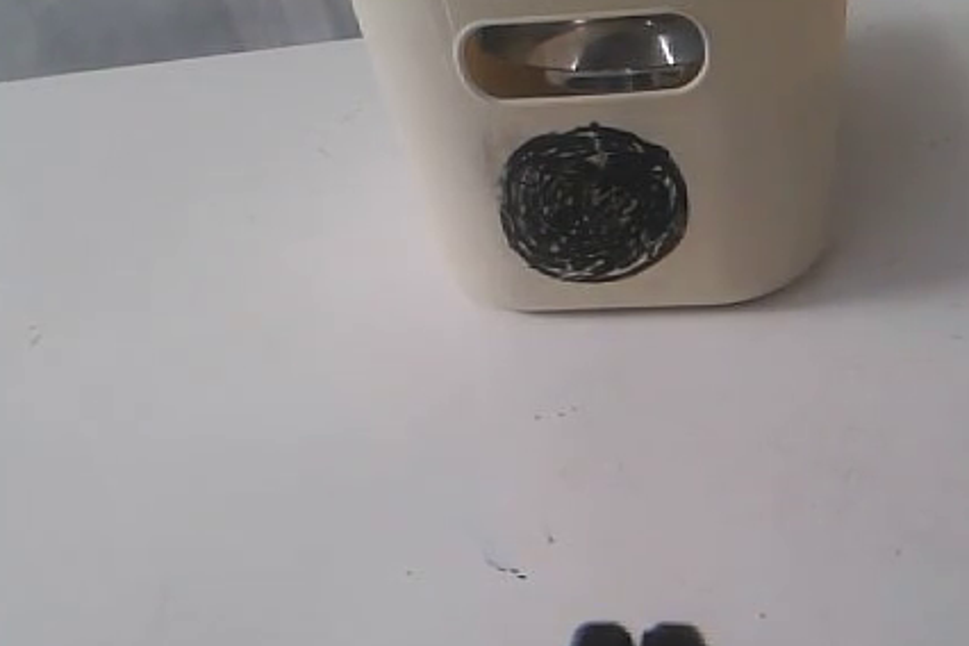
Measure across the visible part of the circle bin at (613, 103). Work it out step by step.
Physical span ≈ 15.4 cm
Edge pixels: (394, 111), (838, 111)
Apparent span = 838 − 394 = 444 px
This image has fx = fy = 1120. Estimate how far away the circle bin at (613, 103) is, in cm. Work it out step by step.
Distance = focal length × physical span / apparent span = 1120 × 15.4 / 444 = 38.8 cm
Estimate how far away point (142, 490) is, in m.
0.382
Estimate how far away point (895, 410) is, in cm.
36.9
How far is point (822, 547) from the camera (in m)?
0.325
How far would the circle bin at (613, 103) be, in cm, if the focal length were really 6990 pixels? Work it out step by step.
Distance = focal length × physical span / apparent span = 6990 × 15.4 / 444 = 242.4 cm
